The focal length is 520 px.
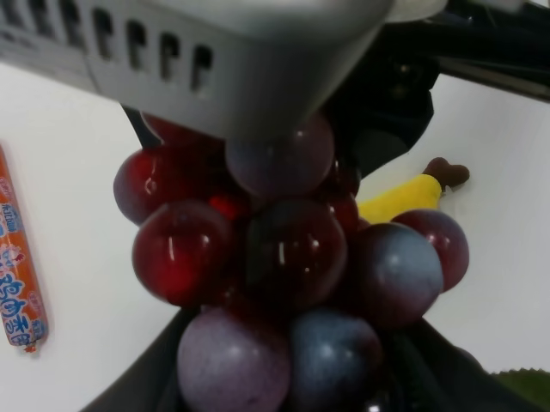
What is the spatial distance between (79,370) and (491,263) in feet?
1.008

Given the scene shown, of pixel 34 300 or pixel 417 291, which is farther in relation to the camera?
pixel 34 300

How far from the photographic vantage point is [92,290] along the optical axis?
398 millimetres

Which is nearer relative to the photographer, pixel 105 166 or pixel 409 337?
pixel 409 337

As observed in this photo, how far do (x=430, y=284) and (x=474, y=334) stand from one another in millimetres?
297

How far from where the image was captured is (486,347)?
35.7 cm

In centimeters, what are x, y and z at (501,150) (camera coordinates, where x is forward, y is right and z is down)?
(36.6, 15.5, -3.9)

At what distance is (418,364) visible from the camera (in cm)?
8.4

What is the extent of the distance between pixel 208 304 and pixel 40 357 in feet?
1.176

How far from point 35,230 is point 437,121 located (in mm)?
311

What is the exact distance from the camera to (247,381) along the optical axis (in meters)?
0.079

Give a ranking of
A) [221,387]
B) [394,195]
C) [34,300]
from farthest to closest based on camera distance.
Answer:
[34,300], [394,195], [221,387]

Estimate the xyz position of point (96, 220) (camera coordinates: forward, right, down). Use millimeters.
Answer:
(401, -138, 10)

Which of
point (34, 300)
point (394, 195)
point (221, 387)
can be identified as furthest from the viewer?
point (34, 300)

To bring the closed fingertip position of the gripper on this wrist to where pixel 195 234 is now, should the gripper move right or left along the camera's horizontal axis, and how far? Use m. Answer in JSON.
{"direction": "left", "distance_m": 0.018}

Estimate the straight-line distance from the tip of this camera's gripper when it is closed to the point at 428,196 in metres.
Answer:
0.242

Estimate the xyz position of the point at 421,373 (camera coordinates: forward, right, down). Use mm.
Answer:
(82, 22, 26)

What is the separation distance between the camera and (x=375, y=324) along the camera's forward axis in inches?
3.79

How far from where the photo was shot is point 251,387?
7.9 centimetres

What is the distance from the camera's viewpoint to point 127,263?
1.299ft

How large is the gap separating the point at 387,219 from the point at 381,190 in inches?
1.99

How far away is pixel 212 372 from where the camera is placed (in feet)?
0.259

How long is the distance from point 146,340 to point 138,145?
0.146 metres

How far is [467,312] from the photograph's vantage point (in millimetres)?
361

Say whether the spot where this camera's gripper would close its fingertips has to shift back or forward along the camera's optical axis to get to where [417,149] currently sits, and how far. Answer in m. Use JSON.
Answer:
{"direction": "forward", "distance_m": 0.253}

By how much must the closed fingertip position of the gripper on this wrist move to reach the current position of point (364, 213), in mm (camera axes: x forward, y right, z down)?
(216, 52, -24)

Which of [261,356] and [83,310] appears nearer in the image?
[261,356]
